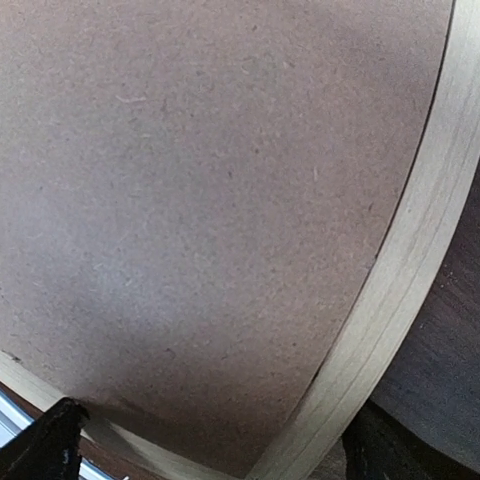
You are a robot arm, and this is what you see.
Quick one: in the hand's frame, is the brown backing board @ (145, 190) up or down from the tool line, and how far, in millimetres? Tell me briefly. You'd move 64 millimetres up.
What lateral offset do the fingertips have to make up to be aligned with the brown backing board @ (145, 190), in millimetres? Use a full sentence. The sideways correction needed to align the end effector with the brown backing board @ (145, 190) is 18 millimetres left.
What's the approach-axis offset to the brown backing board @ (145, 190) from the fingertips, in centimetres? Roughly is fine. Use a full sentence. Along the gripper's pointing direction, the brown backing board @ (145, 190) lies ahead of the fingertips by 2 centimetres.
